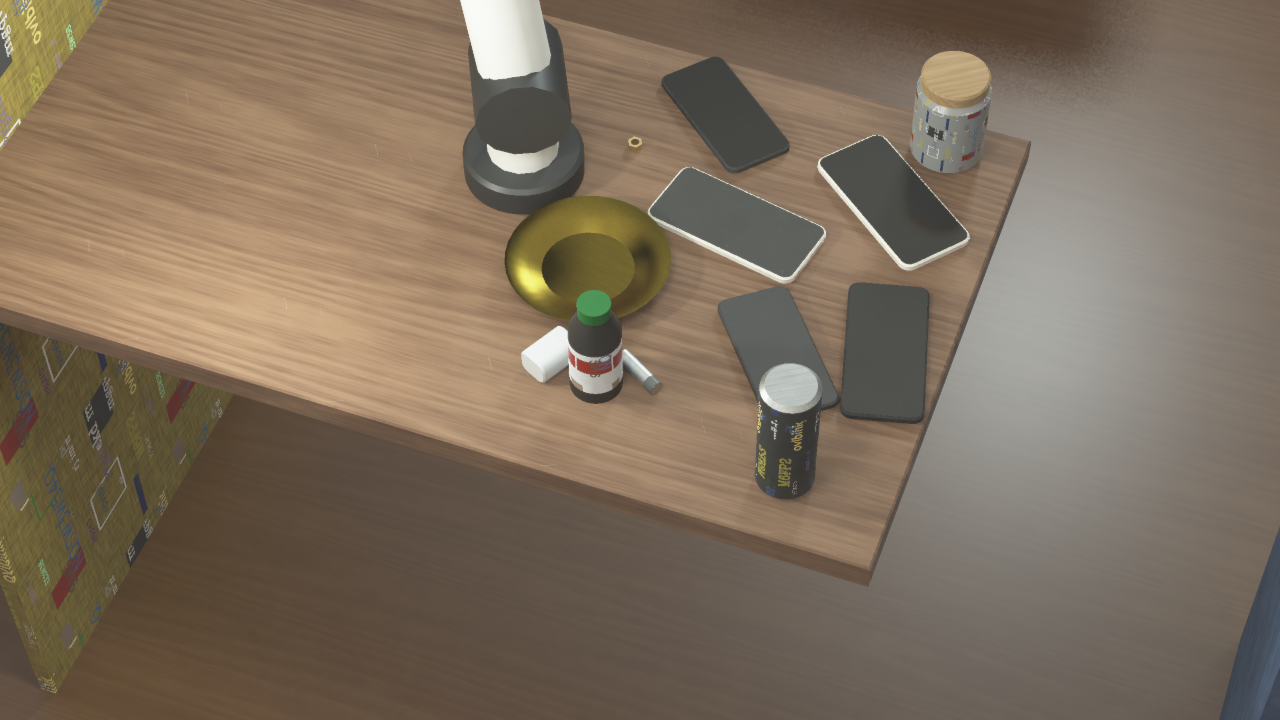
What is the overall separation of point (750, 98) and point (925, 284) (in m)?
0.282

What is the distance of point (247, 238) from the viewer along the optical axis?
2.361 metres

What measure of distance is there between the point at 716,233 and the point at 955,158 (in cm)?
24.4

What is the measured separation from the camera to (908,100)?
3506 mm

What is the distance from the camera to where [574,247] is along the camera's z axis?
234.7 centimetres

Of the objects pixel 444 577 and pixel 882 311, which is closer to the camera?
pixel 882 311

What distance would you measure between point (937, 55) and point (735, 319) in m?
0.327

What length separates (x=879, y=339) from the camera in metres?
2.271

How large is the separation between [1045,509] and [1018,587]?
123 millimetres

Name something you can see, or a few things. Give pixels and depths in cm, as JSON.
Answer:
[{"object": "phone", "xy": [737, 225], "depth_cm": 235.7}, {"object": "plate", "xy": [587, 255], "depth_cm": 234.0}]

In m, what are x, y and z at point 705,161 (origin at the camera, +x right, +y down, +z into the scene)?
(0.064, -0.194, 2.419)

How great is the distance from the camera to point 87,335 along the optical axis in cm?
229.6

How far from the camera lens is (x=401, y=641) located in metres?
2.959

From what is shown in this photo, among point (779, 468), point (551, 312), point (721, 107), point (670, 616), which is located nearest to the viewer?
point (779, 468)

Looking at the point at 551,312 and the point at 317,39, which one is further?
the point at 317,39

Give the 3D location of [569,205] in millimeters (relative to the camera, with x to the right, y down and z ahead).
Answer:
(-67, -147, 2363)

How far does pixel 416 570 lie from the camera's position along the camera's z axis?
302.1 centimetres

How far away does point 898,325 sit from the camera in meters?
2.281
